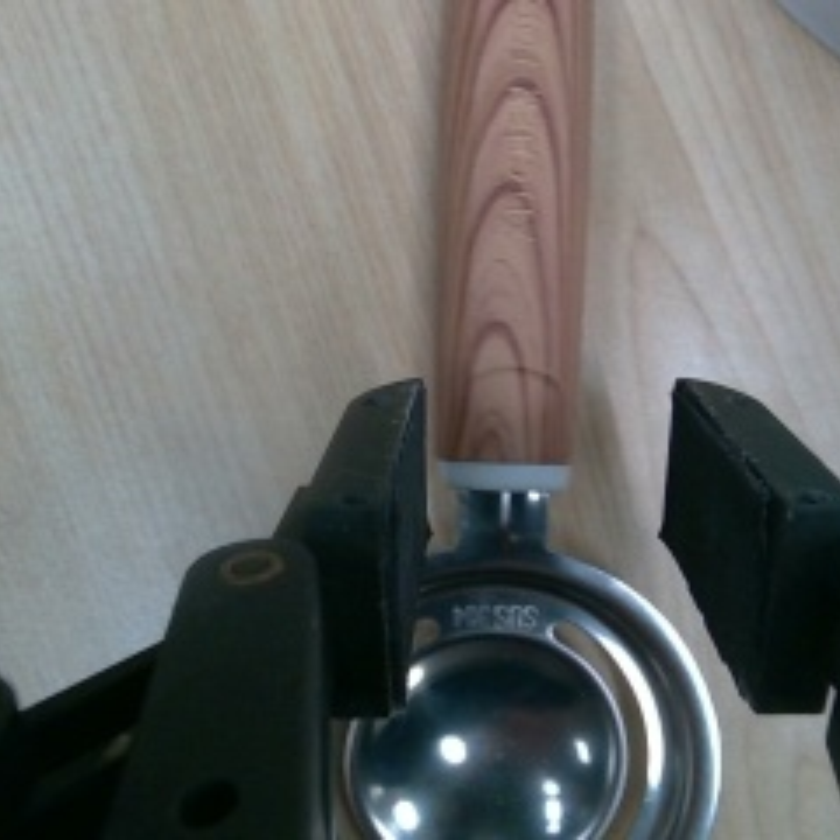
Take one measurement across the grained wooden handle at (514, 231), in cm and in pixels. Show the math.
Actual size ~ 2.1 cm
Endpoints: (443, 230), (583, 233)
Size in pixels = sqrt((583 - 443)**2 + (233 - 230)**2) = 140 px
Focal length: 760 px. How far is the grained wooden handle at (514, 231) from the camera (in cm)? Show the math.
Depth = focal length * actual size / size in pixels = 760 * 2.1 / 140 = 11.4 cm
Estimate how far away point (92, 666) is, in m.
0.128
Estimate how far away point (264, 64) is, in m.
0.126
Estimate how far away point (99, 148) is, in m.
0.125
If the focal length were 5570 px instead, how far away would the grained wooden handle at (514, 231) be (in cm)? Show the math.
Depth = focal length * actual size / size in pixels = 5570 * 2.1 / 140 = 83.5 cm
